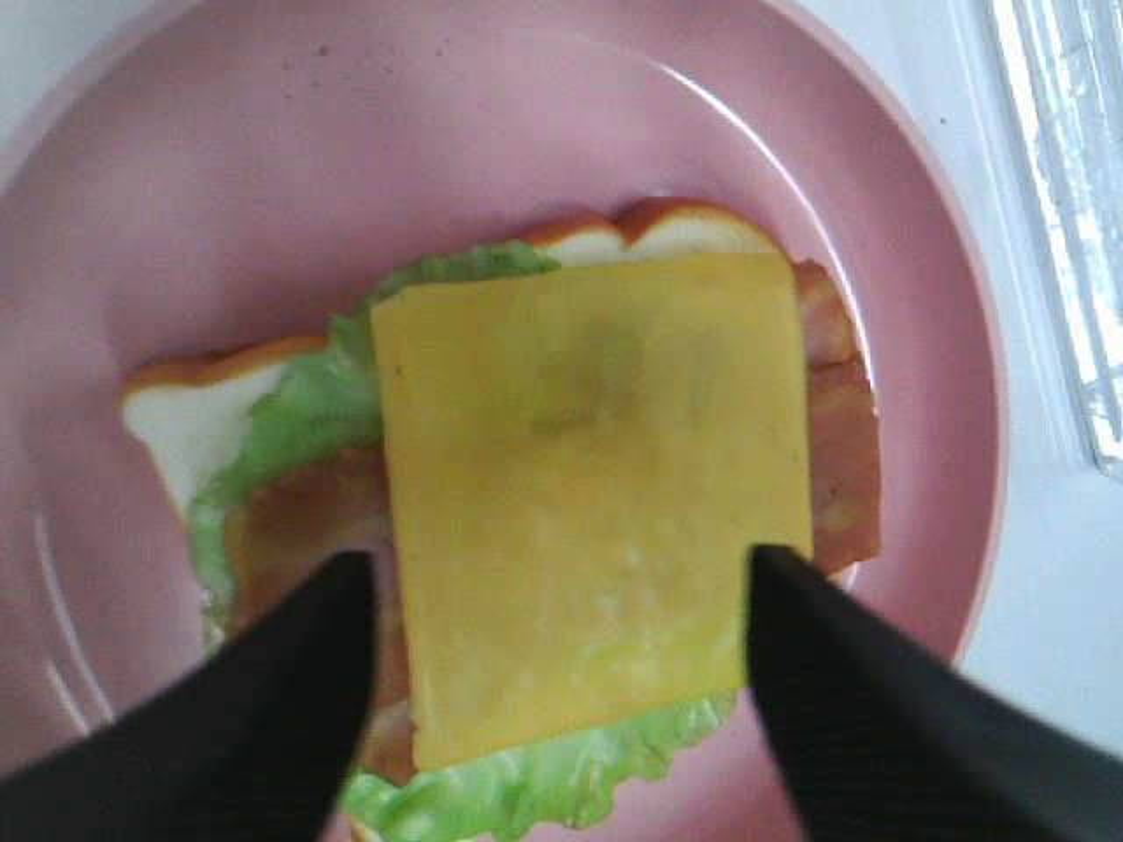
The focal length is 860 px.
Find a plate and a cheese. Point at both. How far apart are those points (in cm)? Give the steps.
Plate: pixel (264, 153), depth ≈ 15.4 cm
Cheese: pixel (599, 421), depth ≈ 15.4 cm
Gap across the image ≈ 7.6 cm
Depth gap = 15.4 - 15.4 = 0.0 cm
Distance = sqrt(gap across the image^2 + depth gap^2) = sqrt(7.6^2 + 0.0^2) = 7.6 cm
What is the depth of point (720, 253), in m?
0.166
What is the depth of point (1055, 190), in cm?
23.1
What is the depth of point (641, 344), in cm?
15.6
